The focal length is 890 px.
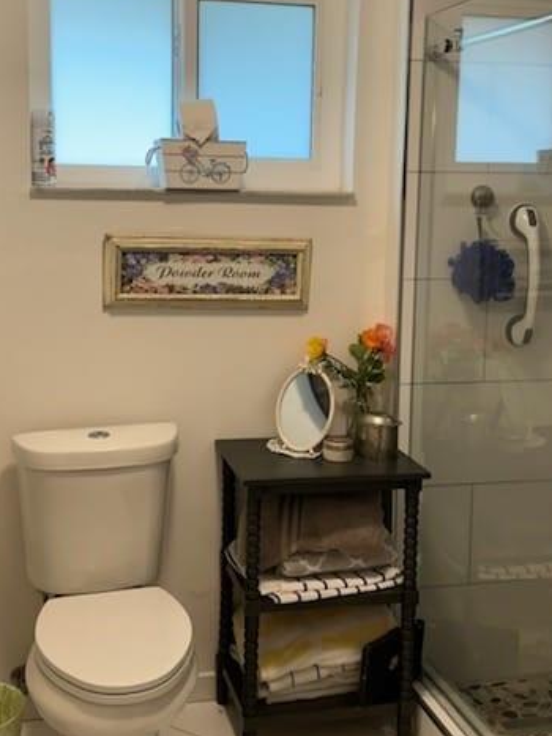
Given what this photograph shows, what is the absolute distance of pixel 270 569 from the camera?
2.26 meters

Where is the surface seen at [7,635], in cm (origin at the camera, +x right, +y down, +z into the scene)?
(-71, 70, 238)

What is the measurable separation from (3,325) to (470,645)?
1.48 meters

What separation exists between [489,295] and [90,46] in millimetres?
1231

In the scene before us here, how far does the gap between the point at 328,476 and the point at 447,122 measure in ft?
3.17

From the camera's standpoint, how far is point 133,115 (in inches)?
91.9

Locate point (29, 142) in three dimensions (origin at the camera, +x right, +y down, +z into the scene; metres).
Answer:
(-0.62, -0.57, 2.18)

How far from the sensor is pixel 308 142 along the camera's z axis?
2.45 m

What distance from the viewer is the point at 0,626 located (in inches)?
93.4

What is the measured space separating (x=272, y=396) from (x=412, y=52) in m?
0.99

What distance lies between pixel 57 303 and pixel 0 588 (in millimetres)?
762

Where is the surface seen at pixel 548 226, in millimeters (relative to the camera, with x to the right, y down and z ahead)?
(660, -347, 2172)

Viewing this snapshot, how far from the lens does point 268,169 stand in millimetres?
2430

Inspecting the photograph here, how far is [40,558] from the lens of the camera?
7.19 feet

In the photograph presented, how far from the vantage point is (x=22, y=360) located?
2276 millimetres

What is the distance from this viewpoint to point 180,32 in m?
2.30

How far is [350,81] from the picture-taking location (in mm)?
2385

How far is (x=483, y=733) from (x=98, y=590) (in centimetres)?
98
